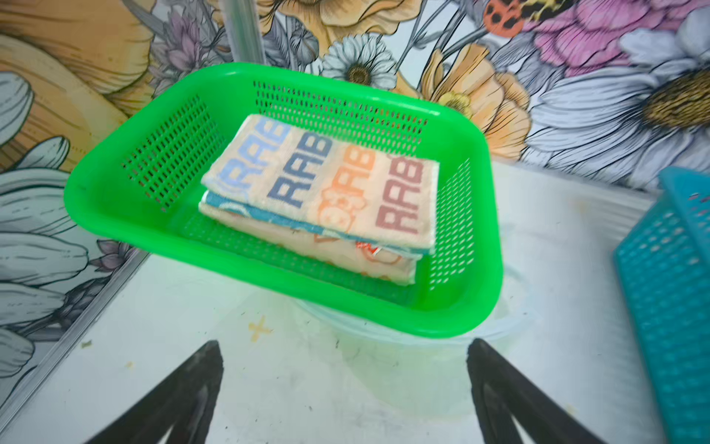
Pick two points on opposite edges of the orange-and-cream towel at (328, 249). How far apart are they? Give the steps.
Real size ≈ 23.4 cm
Edge pixels: (210, 217), (414, 273)
Size in the image = √((414 − 210)² + (273 − 217)²) = 212 px
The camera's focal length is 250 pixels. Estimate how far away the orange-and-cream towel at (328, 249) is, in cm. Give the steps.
Depth = focal length × real size ÷ size in the image = 250 × 23.4 ÷ 212 = 27.6 cm
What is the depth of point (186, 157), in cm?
31.5
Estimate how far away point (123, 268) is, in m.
0.308
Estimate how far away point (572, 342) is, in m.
0.259
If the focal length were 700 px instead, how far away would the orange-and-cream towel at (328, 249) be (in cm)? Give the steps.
Depth = focal length × real size ÷ size in the image = 700 × 23.4 ÷ 212 = 77.3 cm
